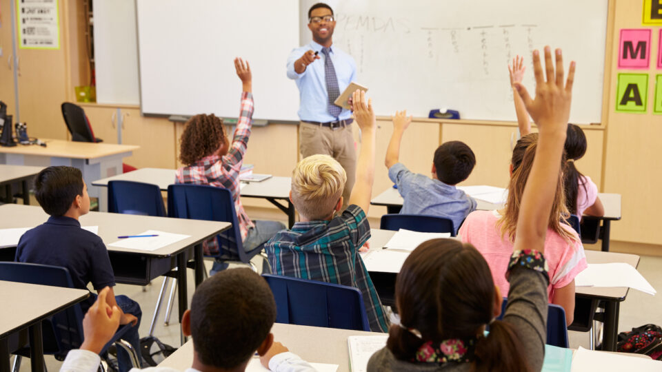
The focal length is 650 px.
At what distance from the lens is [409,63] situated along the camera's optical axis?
5.59 m

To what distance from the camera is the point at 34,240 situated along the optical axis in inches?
91.4

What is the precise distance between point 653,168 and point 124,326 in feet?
13.7

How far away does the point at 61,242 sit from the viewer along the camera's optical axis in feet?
7.57

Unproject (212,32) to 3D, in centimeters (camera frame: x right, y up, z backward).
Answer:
(-113, 146, -618)

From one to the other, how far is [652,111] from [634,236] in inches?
38.9

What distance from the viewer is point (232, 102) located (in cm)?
624

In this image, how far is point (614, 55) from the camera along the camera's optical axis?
16.0 feet

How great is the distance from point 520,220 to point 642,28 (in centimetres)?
427

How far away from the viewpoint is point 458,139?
5.48 m

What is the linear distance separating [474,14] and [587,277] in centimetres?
342

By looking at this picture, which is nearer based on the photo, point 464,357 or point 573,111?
point 464,357

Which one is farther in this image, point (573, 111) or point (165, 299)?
point (573, 111)

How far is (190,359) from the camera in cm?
156

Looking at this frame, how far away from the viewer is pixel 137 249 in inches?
105

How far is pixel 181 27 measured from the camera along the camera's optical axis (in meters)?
6.29

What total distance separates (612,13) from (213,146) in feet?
10.9

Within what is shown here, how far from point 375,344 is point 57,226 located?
4.35 feet

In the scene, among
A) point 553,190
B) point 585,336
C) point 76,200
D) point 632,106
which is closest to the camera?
point 553,190

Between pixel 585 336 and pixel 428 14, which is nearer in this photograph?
pixel 585 336

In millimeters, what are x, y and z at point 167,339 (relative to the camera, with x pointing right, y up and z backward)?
(-859, -812, -3428)

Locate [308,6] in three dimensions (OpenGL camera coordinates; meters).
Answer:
(-0.20, 1.61, -5.83)

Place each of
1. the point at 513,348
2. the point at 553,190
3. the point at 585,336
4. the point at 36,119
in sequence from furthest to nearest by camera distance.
the point at 36,119, the point at 585,336, the point at 553,190, the point at 513,348
